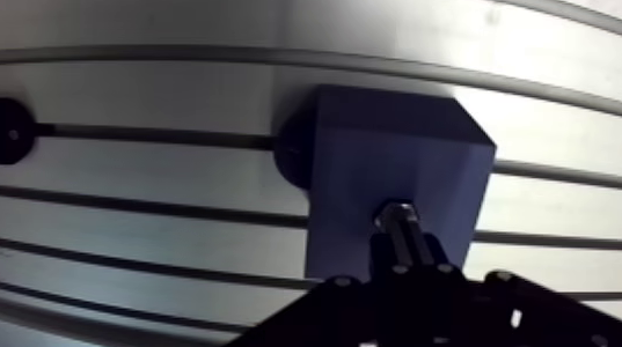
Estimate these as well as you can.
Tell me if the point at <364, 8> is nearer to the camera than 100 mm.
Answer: no
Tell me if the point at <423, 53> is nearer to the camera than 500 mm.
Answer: yes
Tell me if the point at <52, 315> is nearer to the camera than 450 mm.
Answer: yes
